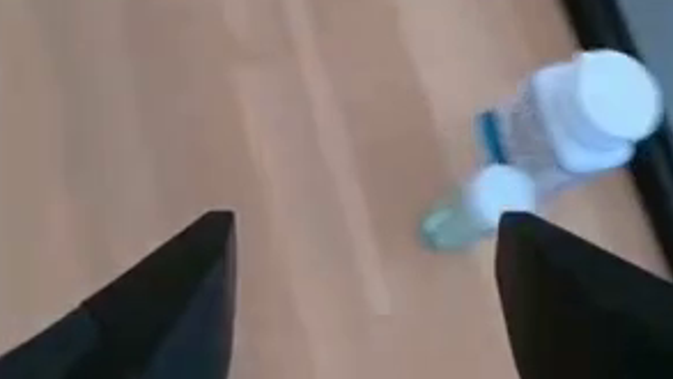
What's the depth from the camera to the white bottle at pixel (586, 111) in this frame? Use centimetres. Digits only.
30.3
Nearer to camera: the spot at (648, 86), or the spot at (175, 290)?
spot at (175, 290)
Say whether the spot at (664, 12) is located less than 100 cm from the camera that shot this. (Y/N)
N
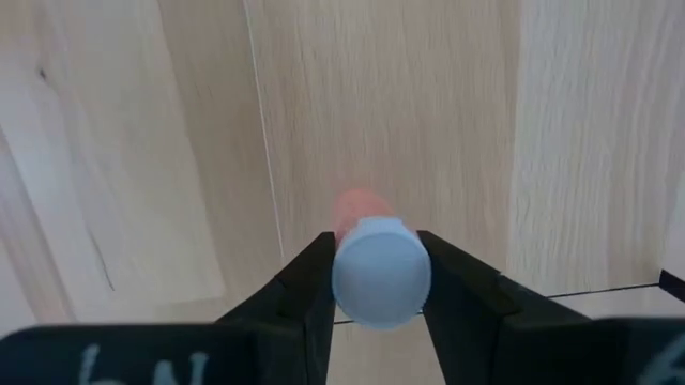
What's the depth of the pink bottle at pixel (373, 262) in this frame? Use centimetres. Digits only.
8.8
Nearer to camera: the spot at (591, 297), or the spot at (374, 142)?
spot at (374, 142)
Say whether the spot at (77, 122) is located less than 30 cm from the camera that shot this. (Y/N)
Y
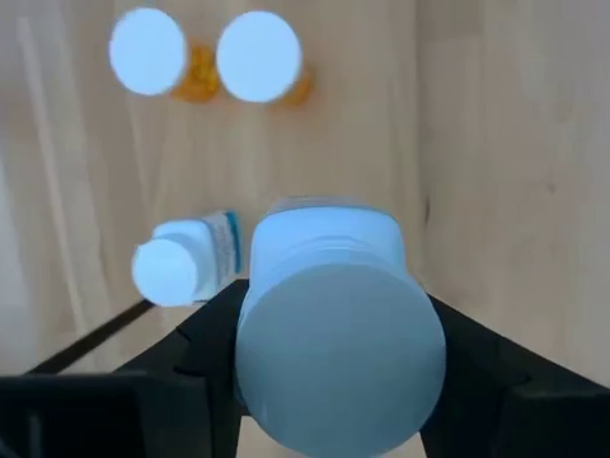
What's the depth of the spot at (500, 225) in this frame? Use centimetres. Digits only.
31.5
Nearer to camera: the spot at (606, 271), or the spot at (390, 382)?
spot at (390, 382)
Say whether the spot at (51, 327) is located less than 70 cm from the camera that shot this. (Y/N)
Y
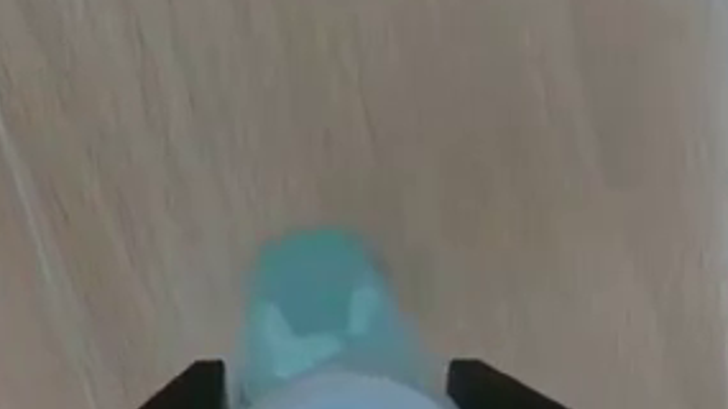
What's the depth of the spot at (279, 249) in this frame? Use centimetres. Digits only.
13.5
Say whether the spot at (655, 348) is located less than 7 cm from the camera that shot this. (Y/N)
N
